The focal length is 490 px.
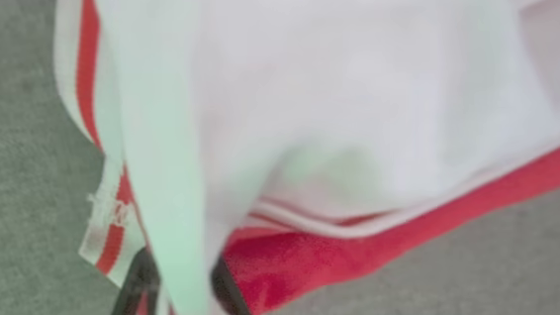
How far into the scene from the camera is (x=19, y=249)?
10.2 cm

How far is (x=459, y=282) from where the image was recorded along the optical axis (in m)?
0.15

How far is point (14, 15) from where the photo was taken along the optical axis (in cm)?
9.2

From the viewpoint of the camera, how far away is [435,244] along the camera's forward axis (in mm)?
142

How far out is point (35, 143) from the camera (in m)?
0.10

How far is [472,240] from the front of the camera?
146 mm

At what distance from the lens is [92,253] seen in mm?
107

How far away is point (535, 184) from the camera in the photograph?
139mm
